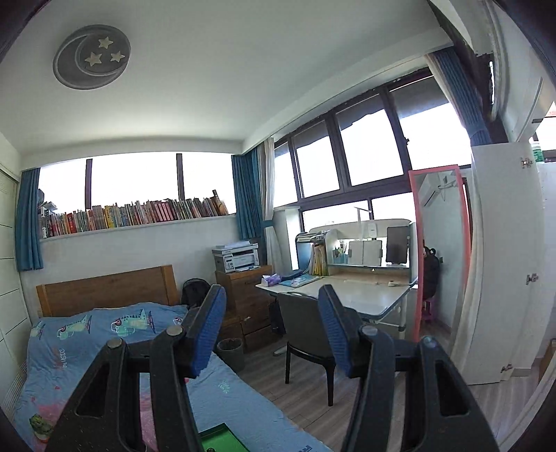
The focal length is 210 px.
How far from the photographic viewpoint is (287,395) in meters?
1.240

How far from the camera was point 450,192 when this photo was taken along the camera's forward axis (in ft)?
3.515

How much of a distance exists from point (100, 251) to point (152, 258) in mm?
556

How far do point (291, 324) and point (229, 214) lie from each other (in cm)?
147.3

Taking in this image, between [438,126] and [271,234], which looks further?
[271,234]

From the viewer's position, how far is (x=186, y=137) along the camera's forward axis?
203.2 centimetres

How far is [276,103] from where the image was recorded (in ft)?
5.525

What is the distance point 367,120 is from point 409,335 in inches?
70.41

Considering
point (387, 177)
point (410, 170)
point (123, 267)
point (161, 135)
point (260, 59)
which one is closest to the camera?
point (260, 59)

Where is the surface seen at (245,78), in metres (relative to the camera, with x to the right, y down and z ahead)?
(-0.188, -1.133, 1.256)

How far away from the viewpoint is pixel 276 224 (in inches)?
95.23

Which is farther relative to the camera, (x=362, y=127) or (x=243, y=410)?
(x=362, y=127)

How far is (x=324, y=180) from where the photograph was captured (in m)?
2.074

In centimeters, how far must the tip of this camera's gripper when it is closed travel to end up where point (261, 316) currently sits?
209.1

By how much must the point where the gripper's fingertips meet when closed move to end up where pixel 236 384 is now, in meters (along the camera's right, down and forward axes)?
(-0.181, 0.729, 0.750)

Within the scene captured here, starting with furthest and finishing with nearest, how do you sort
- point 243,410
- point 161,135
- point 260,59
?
point 161,135, point 260,59, point 243,410

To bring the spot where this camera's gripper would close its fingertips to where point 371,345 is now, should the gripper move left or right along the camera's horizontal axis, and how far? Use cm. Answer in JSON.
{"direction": "right", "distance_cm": 3.5}

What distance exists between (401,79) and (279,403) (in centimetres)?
272.1

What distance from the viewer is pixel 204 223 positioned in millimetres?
2197

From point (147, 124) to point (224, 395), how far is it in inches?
84.16

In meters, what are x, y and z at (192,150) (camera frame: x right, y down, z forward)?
(-0.870, -0.912, 2.109)

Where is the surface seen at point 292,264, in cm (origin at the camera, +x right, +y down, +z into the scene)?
(22.7, 33.5, 227.7)

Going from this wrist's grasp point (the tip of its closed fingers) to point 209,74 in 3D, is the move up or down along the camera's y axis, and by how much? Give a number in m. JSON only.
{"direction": "up", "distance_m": 1.130}

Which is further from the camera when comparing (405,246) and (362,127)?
(362,127)

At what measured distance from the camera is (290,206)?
7.819 feet

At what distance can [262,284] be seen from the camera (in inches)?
70.89

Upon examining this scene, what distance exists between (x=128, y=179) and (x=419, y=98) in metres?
2.841
